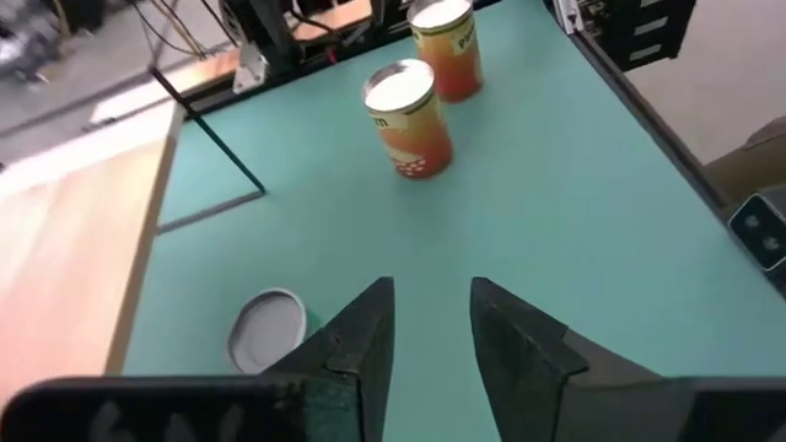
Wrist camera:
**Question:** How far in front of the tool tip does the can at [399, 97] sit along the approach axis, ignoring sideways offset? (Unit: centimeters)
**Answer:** 26.8

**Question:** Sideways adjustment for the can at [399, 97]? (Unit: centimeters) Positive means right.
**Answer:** -0.8

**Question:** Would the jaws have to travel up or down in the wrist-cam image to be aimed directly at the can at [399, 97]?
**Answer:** up

